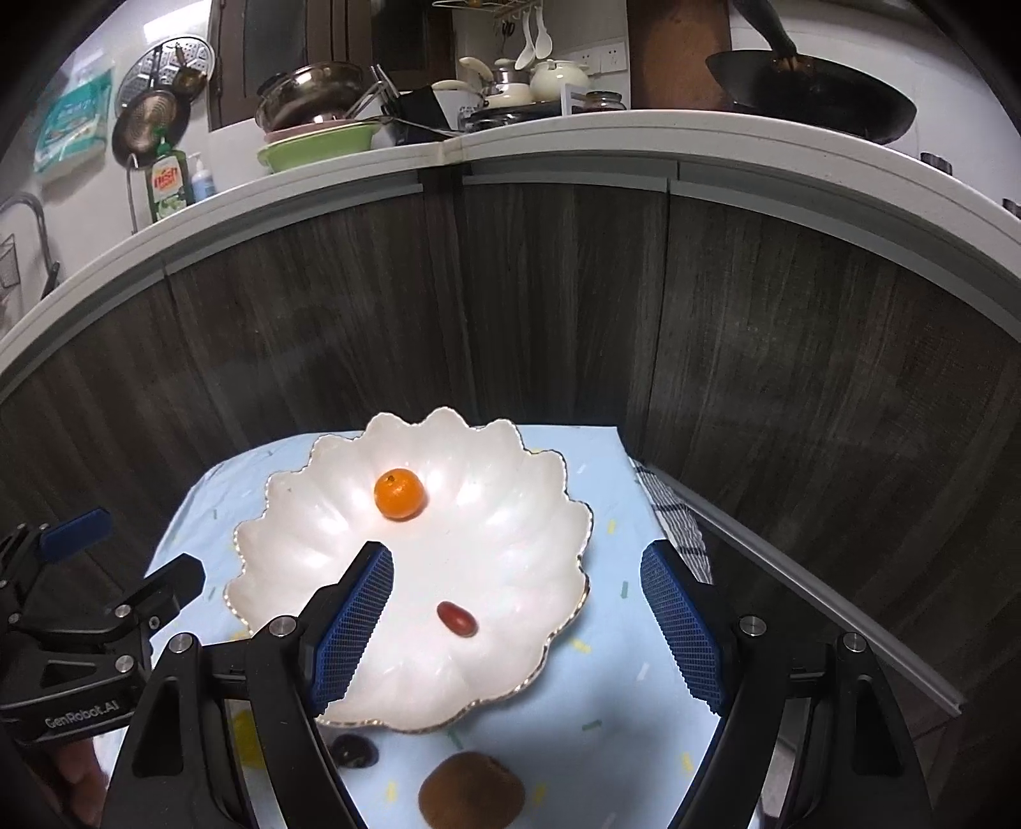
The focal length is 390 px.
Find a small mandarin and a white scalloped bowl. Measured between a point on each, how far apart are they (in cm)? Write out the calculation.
Small mandarin: pixel (399, 493), depth ~ 33.2 cm
White scalloped bowl: pixel (498, 539), depth ~ 32.6 cm
Difference in the image plane ~ 9.5 cm
Depth difference = 33.2 - 32.6 = 0.6 cm
Total distance = sqrt(difference in the image plane**2 + depth difference**2) = sqrt(9.5**2 + 0.6**2) = 9.5 cm
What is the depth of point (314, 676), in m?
0.060
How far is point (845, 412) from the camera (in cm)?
23.0
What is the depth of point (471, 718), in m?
0.213
